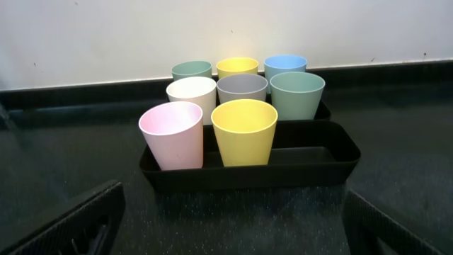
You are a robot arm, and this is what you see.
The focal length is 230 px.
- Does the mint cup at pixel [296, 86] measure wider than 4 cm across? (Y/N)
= Y
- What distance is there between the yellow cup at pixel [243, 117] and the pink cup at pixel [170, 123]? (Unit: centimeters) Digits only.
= 9.8
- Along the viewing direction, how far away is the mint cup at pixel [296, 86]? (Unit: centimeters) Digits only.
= 37.7
